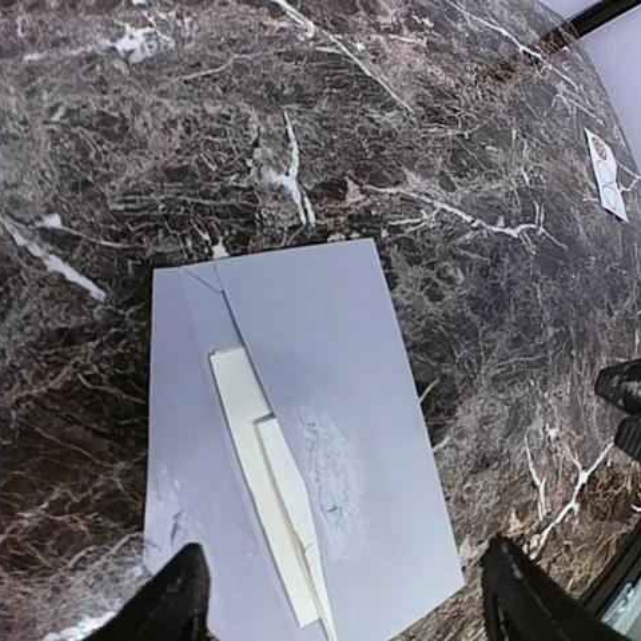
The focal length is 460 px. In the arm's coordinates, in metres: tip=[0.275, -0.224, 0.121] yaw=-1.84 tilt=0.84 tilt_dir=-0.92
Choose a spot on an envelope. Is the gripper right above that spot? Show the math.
Envelope: at (309, 314)
Where the gripper would land: (205, 497)
Offset right in the picture ≈ 0.051 m
Offset up in the picture ≈ 0.086 m
Picture right, in the arm's axes = (cos(yaw), sin(yaw)) = (cos(-1.84), sin(-1.84)) = (-0.266, -0.964)
Picture up, in the arm's axes = (-sin(yaw), cos(yaw)) = (0.964, -0.266)
Move = offset right · picture right + offset up · picture up = 0.051 · (-0.266, -0.964) + 0.086 · (0.964, -0.266) = (0.069, -0.072) m
New position = tip + move = (0.275, -0.224) + (0.069, -0.072) = (0.344, -0.296) m
Distance to move = √(0.069² + (-0.072)²) = 0.100 m
Lined up (within 0.02 m)? 0.100 ≥ 0.02, so no
